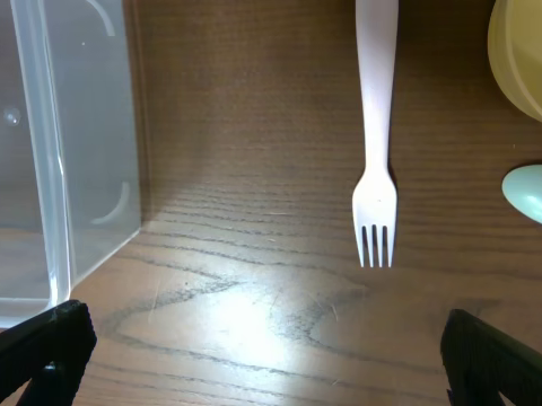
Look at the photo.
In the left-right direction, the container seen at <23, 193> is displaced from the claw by 7 in left.
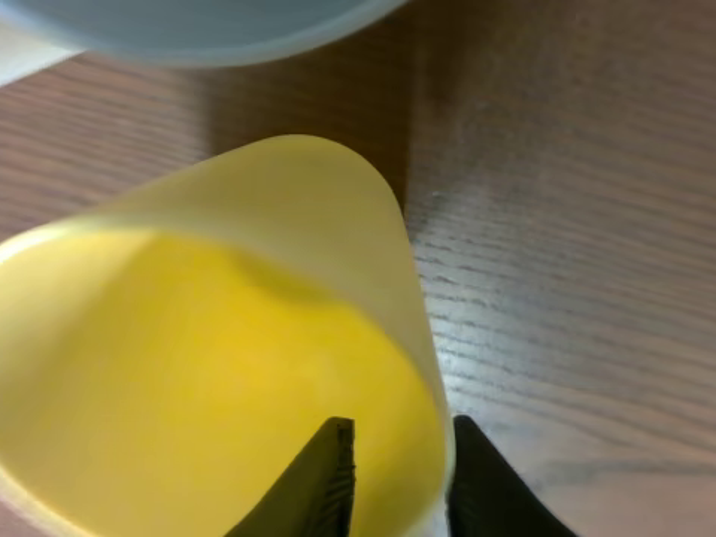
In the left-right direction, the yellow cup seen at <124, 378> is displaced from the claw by 2 in left.
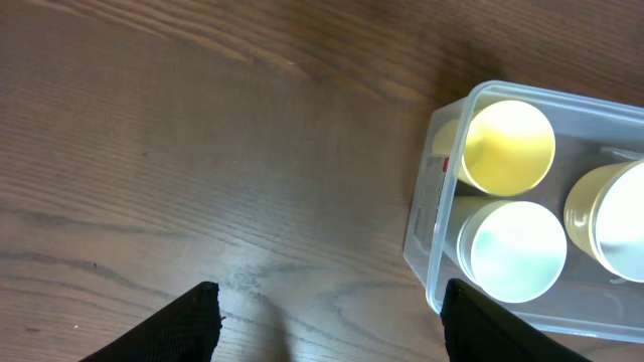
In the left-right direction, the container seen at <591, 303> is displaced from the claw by 12 in right.
